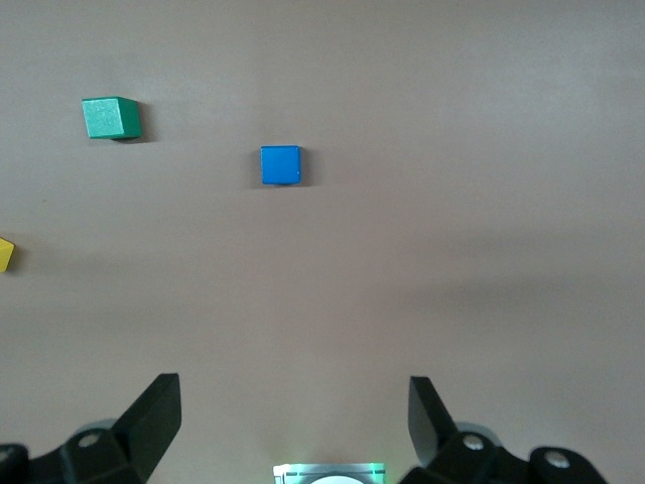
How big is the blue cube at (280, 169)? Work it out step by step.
Real span ≈ 4.8 cm
Opposite edges: (280, 146), (280, 184)
Apparent span = 184 - 146 = 38 px
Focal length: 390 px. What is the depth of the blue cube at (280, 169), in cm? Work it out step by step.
Depth = focal length × real span / apparent span = 390 × 4.8 / 38 = 49.3 cm
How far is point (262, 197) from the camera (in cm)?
56.6
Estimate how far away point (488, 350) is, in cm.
61.6
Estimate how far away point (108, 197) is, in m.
0.567
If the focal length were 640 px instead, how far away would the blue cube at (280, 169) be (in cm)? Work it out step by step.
Depth = focal length × real span / apparent span = 640 × 4.8 / 38 = 80.8 cm
